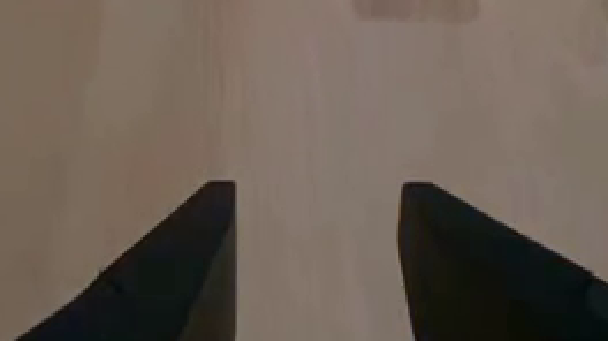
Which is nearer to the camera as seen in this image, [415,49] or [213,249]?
[213,249]

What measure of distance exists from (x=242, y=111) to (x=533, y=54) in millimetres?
97

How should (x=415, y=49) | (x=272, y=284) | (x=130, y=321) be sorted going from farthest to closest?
(x=415, y=49)
(x=272, y=284)
(x=130, y=321)

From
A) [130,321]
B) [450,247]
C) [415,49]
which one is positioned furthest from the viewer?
[415,49]

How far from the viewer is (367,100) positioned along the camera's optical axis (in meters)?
0.234

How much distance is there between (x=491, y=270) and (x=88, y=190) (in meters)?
0.158

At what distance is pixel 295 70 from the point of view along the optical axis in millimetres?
239

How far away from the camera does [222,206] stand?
97mm

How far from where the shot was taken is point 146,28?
24.5cm

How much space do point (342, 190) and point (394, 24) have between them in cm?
6.6

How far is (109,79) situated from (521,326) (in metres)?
0.186

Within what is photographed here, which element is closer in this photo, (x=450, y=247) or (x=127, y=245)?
(x=450, y=247)

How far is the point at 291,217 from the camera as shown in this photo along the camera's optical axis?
8.40 inches

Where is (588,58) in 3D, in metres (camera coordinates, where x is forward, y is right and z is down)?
(0.246, 0.092, -0.037)

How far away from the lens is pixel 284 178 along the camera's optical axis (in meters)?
0.219

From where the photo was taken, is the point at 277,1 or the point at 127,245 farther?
the point at 277,1

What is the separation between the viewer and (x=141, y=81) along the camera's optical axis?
0.234 meters

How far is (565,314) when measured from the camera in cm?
7.1

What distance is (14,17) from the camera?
24.5cm

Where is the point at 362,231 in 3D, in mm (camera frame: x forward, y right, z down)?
(212, 16, 16)

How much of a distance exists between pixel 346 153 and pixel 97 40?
0.299 feet

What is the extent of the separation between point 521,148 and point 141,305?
7.03 inches

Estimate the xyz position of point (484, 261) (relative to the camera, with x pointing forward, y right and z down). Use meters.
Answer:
(0.082, 0.019, 0.009)
